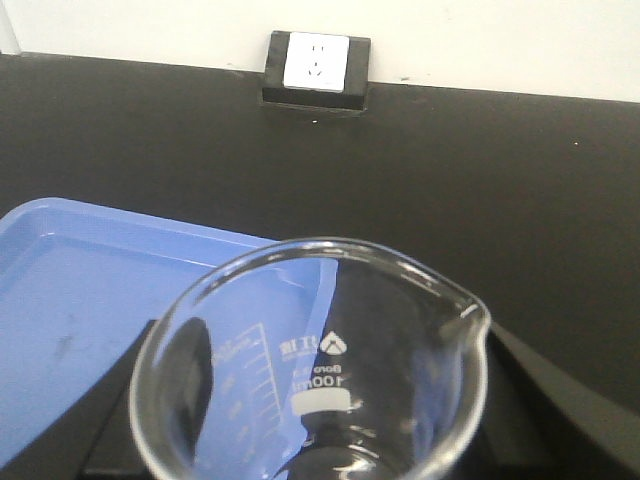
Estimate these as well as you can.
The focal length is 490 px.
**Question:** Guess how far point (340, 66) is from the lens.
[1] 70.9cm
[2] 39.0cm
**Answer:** 1

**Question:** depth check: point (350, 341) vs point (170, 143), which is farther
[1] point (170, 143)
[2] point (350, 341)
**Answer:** 1

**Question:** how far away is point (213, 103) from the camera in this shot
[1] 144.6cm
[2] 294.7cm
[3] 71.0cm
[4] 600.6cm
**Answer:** 3

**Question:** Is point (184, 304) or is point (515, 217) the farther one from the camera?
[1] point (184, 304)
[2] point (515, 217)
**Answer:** 2

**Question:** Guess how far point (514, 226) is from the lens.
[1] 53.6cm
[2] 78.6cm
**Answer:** 1

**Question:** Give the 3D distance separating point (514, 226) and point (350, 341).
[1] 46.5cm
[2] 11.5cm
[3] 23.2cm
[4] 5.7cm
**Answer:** 1

